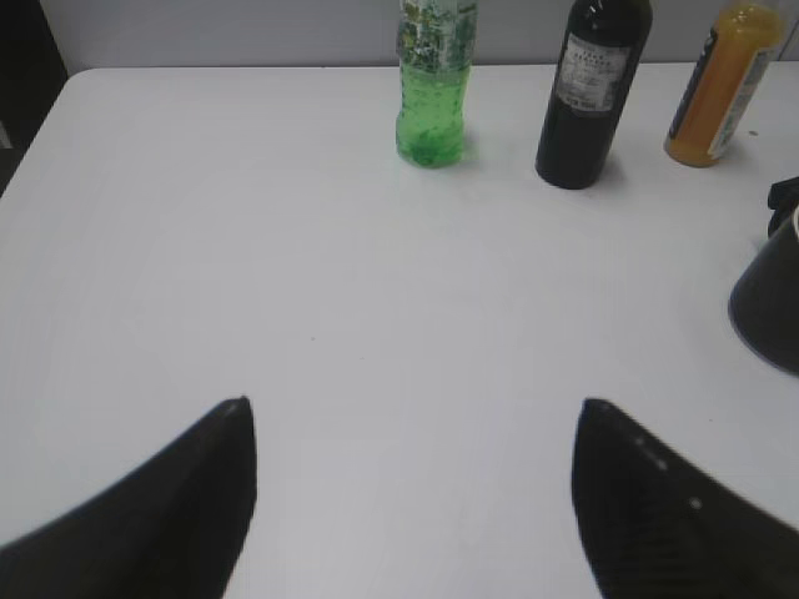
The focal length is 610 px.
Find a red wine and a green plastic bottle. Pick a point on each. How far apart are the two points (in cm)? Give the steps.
Red wine: pixel (606, 30), depth: about 41.1 cm
Green plastic bottle: pixel (437, 28), depth: about 44.6 cm
Offset across the image: about 11.1 cm
Depth offset = 44.6 - 41.1 = 3.5 cm
Distance = sqrt(offset across the image^2 + depth offset^2) = sqrt(11.1^2 + 3.5^2) = 11.6 cm
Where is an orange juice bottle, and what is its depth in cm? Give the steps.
Pixel: (744, 38)
Edge pixels: (698, 64), (753, 92)
Size in pixels = sqrt((753 - 698)^2 + (92 - 64)^2) = 62 px
Physical size: about 4.8 cm
Distance = focal length * physical size / size in pixels = 610 * 4.8 / 62 = 47.2 cm
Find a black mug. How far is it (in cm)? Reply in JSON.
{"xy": [764, 302], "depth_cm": 37.4}
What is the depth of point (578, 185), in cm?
50.5
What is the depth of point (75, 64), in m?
0.631
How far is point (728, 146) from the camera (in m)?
0.563
